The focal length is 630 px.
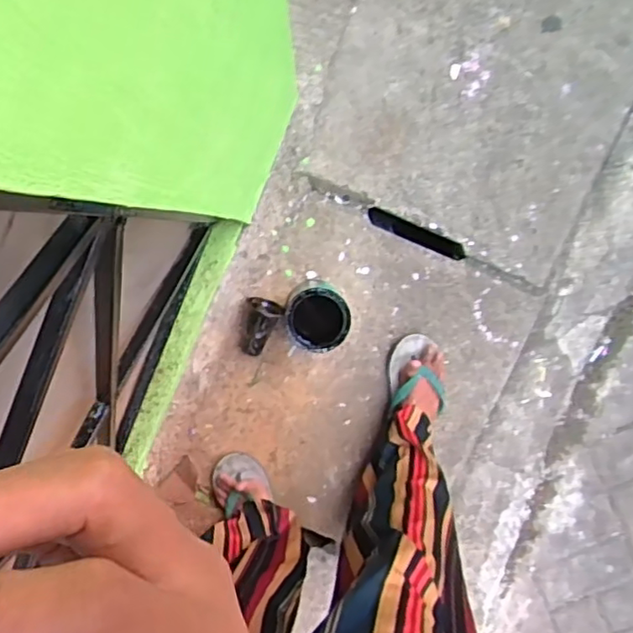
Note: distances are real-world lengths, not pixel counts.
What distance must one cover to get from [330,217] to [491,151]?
0.929ft

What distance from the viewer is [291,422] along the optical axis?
1.08m

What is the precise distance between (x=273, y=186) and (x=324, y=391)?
351 millimetres

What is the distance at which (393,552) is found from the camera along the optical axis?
2.327 feet

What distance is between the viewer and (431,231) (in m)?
1.05

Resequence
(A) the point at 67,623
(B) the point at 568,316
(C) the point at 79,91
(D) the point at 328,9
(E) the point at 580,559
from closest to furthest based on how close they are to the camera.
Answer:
(A) the point at 67,623
(C) the point at 79,91
(D) the point at 328,9
(B) the point at 568,316
(E) the point at 580,559

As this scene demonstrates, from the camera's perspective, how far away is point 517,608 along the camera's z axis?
1.22 meters

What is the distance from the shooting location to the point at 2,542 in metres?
0.12

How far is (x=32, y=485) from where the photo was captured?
0.13 m

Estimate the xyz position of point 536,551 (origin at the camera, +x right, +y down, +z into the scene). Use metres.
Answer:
(0.428, 0.459, 1.218)

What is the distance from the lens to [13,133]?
18.5 centimetres

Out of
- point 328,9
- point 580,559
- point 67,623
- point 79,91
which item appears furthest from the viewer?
point 580,559

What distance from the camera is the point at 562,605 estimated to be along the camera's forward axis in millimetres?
1237

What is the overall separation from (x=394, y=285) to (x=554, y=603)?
28.95 inches

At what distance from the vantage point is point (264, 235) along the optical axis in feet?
3.35

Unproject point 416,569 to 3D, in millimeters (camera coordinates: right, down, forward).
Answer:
(113, 286, 706)

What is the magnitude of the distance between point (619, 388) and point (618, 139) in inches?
17.56

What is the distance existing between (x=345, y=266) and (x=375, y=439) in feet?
0.96

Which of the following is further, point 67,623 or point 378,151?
point 378,151

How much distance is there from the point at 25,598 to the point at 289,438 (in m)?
0.99

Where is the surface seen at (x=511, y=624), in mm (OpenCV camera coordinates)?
(375, 591, 1202)

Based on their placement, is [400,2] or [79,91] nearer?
[79,91]

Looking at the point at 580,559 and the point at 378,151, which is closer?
the point at 378,151
